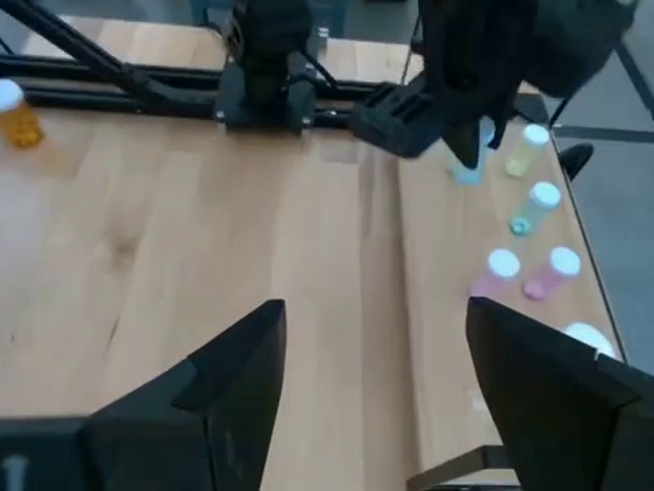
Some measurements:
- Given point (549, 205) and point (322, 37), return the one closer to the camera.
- point (549, 205)
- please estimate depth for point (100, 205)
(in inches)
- 19.7 inches
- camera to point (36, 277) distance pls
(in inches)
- 17.7 inches
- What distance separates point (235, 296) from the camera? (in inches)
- 17.9 inches
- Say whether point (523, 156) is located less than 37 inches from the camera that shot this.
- yes
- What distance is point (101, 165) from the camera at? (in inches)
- 20.8 inches
